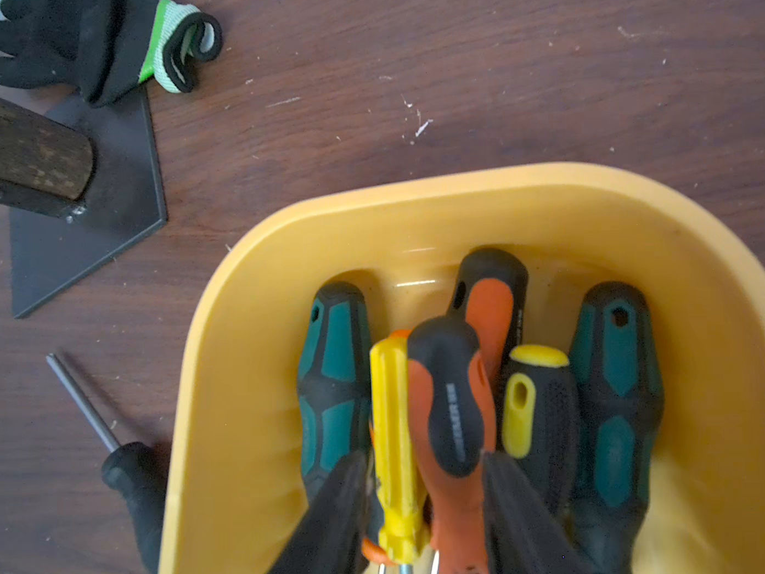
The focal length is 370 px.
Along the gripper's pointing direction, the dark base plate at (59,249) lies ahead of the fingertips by 6.9 in.
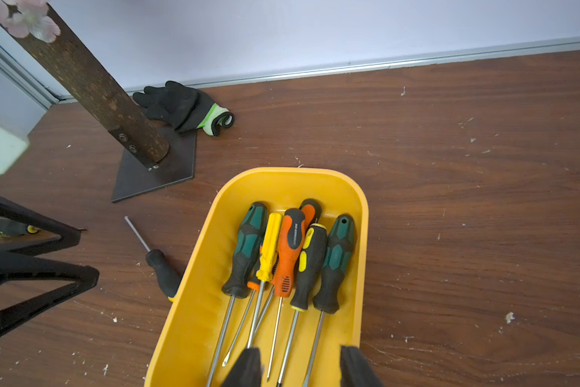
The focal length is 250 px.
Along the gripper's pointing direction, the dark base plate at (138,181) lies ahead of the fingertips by 13.9 in.
